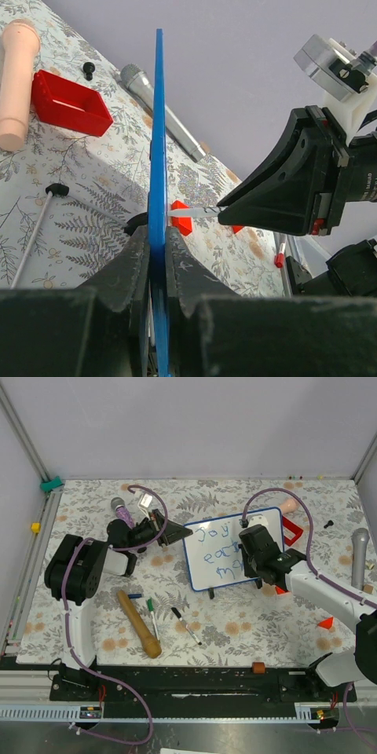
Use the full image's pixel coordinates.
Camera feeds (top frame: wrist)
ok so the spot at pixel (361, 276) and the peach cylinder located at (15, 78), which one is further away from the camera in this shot the spot at pixel (361, 276)
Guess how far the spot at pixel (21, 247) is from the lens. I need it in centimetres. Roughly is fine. 27 centimetres
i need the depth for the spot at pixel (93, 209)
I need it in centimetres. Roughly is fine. 37 centimetres
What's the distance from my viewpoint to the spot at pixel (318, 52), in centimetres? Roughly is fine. 24 centimetres
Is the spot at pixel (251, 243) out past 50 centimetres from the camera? yes
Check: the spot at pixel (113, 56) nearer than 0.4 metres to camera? no
